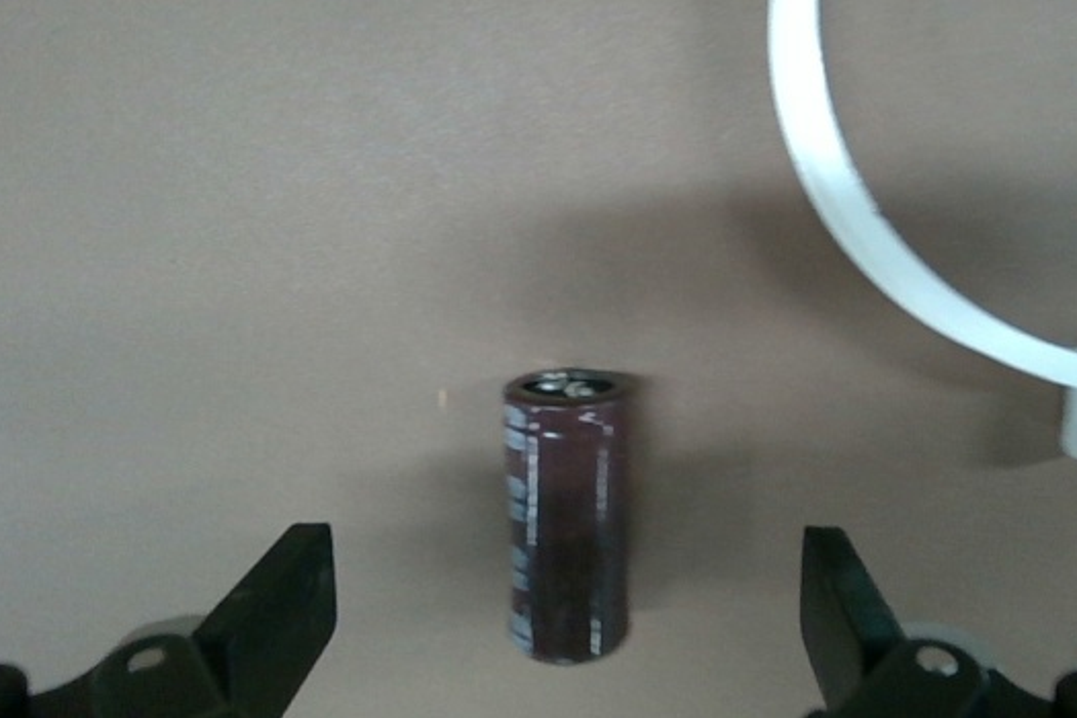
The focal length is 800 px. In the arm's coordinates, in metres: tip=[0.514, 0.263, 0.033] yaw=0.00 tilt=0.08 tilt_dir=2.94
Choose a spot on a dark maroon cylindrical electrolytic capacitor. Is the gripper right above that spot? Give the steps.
Dark maroon cylindrical electrolytic capacitor: pixel (567, 517)
Spot straight below the gripper: (577, 539)
Offset right in the picture: about -0.002 m
Offset up in the picture: about 0.005 m
Picture right, in the arm's axes = (cos(yaw), sin(yaw)) = (cos(0.00), sin(0.00)) = (1.000, 0.000)
Picture up, in the arm's axes = (-sin(yaw), cos(yaw)) = (0.000, 1.000)
Move = offset right * picture right + offset up * picture up = -0.002 * (1.000, 0.000) + 0.005 * (0.000, 1.000) = (-0.002, 0.005) m
New position = tip + move = (0.514, 0.263) + (-0.002, 0.005) = (0.512, 0.268) m
Length of the move = sqrt((-0.002)^2 + 0.005^2) = 0.005 m
Lined up (within 0.02 m)? 0.005 < 0.02, so yes
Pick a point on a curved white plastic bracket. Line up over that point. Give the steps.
Curved white plastic bracket: pixel (833, 187)
Spot straight below the gripper: (577, 539)
Offset right in the picture: about 0.057 m
Offset up in the picture: about 0.077 m
Picture right, in the arm's axes = (cos(yaw), sin(yaw)) = (cos(0.00), sin(0.00)) = (1.000, 0.000)
Picture up, in the arm's axes = (-sin(yaw), cos(yaw)) = (0.000, 1.000)
Move = offset right * picture right + offset up * picture up = 0.057 * (1.000, 0.000) + 0.077 * (0.000, 1.000) = (0.057, 0.077) m
New position = tip + move = (0.514, 0.263) + (0.057, 0.077) = (0.571, 0.340) m
Length of the move = sqrt(0.057^2 + 0.077^2) = 0.096 m
Lined up before moving (within 0.02 m)? 0.096 >= 0.02, so no
